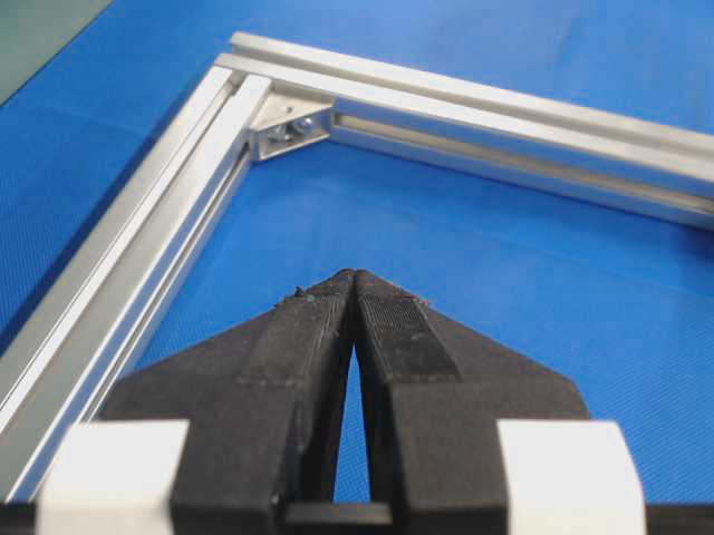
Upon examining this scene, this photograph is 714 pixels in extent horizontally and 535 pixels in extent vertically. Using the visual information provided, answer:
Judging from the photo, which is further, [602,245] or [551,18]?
[551,18]

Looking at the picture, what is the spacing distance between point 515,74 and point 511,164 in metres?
0.087

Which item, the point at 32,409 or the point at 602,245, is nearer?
the point at 32,409

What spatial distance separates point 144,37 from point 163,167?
137 mm

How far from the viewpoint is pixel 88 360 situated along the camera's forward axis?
0.750ft

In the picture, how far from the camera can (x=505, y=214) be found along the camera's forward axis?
316 mm

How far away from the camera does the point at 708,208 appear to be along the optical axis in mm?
307

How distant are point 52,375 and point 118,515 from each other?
18.2 centimetres

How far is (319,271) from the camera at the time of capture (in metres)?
0.292

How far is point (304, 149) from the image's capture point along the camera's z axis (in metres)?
0.339

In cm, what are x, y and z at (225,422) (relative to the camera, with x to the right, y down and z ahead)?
(-1.2, 1.6, 7.0)

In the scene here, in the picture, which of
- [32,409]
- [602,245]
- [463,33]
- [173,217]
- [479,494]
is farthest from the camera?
[463,33]

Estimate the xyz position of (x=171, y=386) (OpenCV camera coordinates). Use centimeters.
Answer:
(-1.9, 1.3, 7.7)

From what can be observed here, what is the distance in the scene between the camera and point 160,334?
0.269 m

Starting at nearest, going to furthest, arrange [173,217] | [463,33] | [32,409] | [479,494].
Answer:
1. [479,494]
2. [32,409]
3. [173,217]
4. [463,33]

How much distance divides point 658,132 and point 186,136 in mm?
206

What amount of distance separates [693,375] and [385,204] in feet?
0.466

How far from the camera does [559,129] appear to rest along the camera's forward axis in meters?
0.310

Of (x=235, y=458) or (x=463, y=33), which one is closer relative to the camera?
(x=235, y=458)

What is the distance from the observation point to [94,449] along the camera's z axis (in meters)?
0.067

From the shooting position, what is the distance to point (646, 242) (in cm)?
30.9

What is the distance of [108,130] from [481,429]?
0.312m

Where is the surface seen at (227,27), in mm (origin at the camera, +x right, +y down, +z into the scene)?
(-67, -134, 402)
